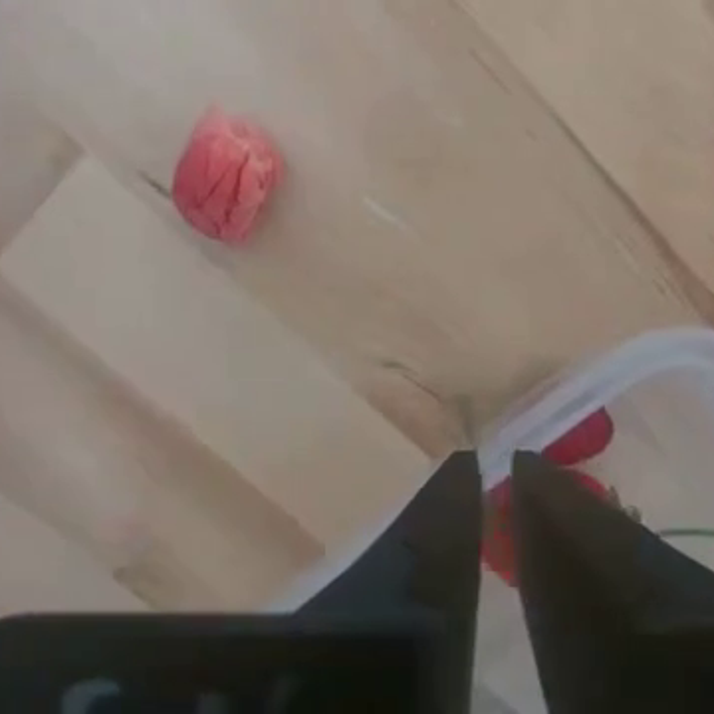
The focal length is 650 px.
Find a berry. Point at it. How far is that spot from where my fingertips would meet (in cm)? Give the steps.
Where the fingertips would meet: at (504, 471), depth ~ 10.9 cm
Berry: at (227, 177), depth ~ 15.0 cm
Ahead = object depth - fingertip depth = 15.0 - 10.9 = 4.1 cm
Right of the fingertips ~ -6.1 cm
Down from the fingertips ~ -6.1 cm
Distance = sqrt(ahead**2 + right**2 + down**2) = sqrt(4.1**2 + (-6.1)**2 + (-6.1)**2) = 9.6 cm
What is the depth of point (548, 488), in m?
0.09
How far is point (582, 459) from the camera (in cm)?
19.4
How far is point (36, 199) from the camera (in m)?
0.16
